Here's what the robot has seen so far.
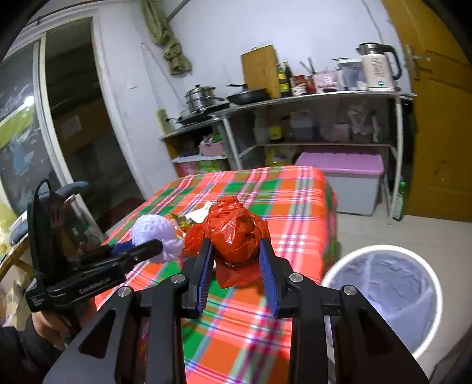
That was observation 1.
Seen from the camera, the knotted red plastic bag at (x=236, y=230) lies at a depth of 113 mm.
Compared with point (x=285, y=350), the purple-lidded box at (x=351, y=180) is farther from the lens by 693 mm.
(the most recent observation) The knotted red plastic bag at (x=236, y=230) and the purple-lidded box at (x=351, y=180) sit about 971 mm from each other.
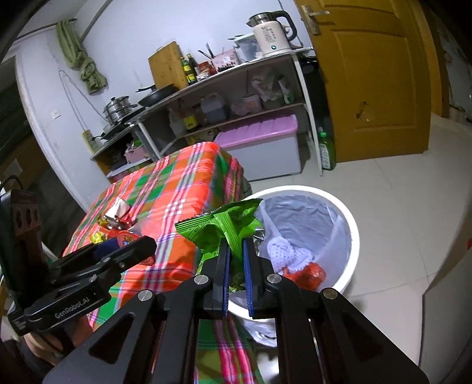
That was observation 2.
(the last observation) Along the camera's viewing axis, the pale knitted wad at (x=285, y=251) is 371 mm out.
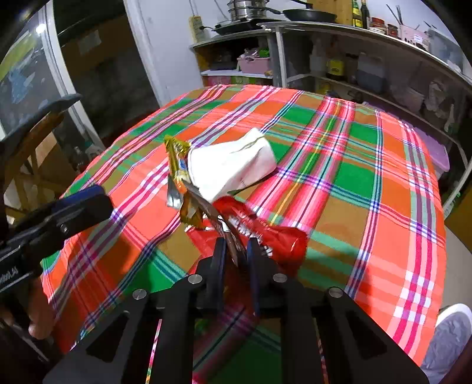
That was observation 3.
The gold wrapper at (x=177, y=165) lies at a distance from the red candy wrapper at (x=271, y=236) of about 110 mm.
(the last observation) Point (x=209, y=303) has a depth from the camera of 63 mm.
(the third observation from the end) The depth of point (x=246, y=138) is 1291 mm.
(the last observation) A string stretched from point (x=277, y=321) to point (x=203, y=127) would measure 281 mm.
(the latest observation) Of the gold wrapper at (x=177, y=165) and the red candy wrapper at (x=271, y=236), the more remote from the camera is the gold wrapper.
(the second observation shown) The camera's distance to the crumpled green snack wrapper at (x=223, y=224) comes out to 118 mm.
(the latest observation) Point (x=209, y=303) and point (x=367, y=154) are 231 mm apart.
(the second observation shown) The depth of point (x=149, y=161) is 1261 mm.
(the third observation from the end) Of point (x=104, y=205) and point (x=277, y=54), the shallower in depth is point (x=277, y=54).
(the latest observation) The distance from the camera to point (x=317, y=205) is 149 mm.
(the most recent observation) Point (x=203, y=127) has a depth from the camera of 281 mm.
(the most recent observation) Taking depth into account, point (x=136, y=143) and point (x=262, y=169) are 267 mm apart.
